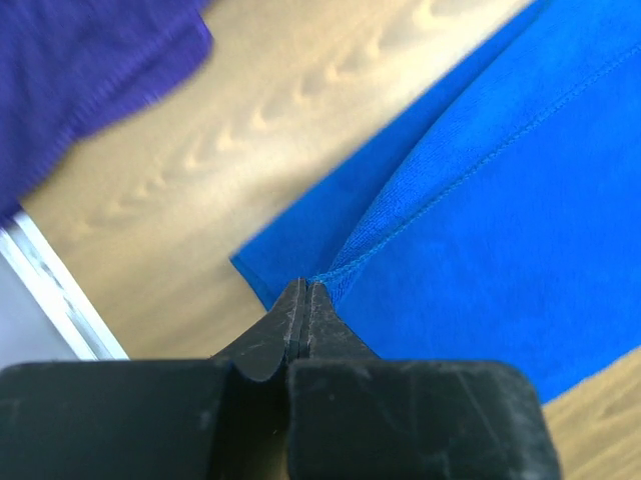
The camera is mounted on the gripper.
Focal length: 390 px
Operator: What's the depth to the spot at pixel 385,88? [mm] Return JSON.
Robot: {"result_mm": 225}
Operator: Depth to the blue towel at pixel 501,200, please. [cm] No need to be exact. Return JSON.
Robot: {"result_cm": 24}
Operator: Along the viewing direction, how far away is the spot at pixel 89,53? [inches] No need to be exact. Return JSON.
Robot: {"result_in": 8}
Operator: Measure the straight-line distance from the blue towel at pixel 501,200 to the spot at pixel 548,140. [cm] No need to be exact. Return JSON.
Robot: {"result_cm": 4}
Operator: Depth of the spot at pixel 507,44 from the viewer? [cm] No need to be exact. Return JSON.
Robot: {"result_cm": 23}
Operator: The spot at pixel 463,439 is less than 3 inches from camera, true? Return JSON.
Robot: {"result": true}
